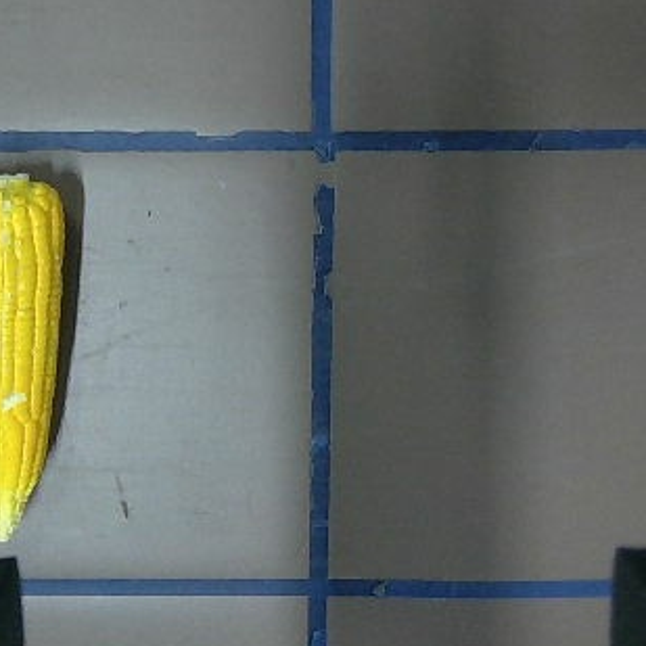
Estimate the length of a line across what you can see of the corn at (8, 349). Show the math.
Physical span ~ 18.1 cm
Edges: (8, 176), (8, 538)
Apparent span = 538 - 176 = 362 px
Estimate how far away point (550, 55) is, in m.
0.47
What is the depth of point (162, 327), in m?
0.49
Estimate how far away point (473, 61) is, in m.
0.47
